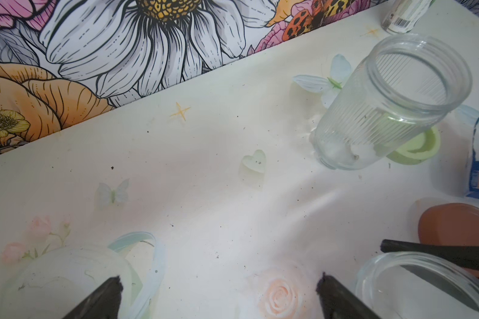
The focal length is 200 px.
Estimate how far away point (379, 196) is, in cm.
26.7
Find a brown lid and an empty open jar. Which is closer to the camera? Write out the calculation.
Brown lid: pixel (463, 228), depth ≈ 23.4 cm
Empty open jar: pixel (391, 102), depth ≈ 16.2 cm
Comparison: 16.2 < 23.4
Closer to the camera: empty open jar
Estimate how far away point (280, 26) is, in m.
0.354
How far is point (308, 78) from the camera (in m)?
0.341
